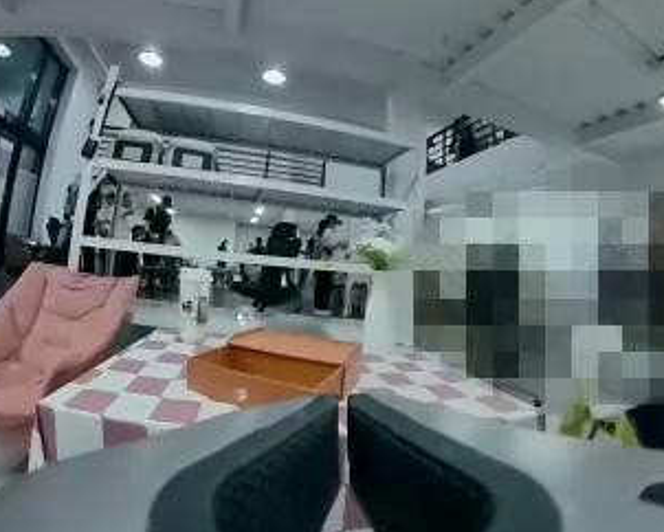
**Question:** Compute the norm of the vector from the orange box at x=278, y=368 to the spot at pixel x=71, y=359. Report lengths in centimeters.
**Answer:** 98.3 centimeters or so.

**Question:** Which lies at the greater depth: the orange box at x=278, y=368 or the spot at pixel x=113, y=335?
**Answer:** The farther one is the spot at pixel x=113, y=335.

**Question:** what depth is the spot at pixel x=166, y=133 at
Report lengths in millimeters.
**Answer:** Maybe 2148 millimeters.

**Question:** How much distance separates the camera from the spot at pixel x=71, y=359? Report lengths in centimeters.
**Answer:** Roughly 105.4 centimeters from the viewpoint.

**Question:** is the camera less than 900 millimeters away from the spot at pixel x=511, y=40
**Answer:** no

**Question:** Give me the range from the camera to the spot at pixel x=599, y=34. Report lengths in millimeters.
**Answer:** 1741 millimeters or so.

